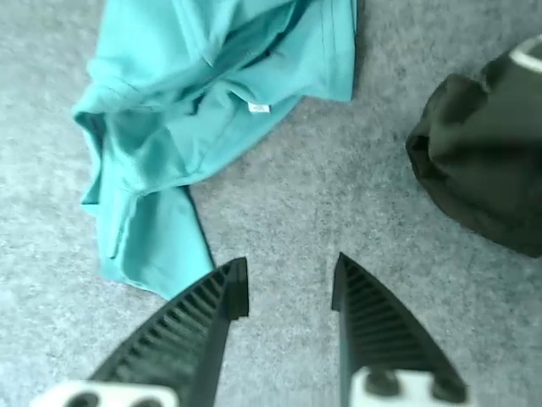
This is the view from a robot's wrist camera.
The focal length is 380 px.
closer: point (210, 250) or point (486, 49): Point (486, 49)
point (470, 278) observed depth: 8.5 inches
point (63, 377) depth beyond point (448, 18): 3.8 inches
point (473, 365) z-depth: 8.5 inches
